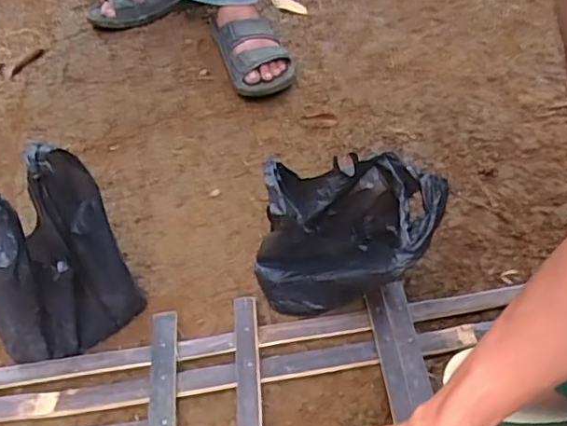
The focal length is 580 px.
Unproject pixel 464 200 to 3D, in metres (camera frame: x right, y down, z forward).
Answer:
(0.270, -0.018, 0.845)

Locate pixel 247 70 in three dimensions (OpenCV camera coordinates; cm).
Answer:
(-6.3, -25.2, 103.8)

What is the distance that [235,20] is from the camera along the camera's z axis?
1.065 m

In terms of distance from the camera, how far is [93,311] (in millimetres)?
722

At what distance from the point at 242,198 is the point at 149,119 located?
0.269 m

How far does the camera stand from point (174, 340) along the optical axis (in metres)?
0.697

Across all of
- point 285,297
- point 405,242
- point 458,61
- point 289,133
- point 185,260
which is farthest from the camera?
point 458,61

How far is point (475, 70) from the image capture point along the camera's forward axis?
1064 millimetres

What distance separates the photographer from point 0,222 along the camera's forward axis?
0.560 meters

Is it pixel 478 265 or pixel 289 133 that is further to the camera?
pixel 289 133

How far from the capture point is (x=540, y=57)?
3.473 ft

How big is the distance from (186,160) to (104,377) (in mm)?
394

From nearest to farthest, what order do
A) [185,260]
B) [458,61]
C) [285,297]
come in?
[285,297]
[185,260]
[458,61]

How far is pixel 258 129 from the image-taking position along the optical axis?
100.1 cm

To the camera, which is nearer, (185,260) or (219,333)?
(219,333)

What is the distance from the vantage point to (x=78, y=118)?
1.058 metres

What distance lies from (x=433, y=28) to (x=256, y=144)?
490 mm

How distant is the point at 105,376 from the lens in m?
0.691

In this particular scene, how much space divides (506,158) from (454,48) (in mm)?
323

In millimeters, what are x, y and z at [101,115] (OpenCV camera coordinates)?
(-322, -174, 1060)

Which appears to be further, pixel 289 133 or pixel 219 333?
pixel 289 133

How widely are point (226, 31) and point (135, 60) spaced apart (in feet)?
0.674

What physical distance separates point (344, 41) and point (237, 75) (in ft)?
0.813
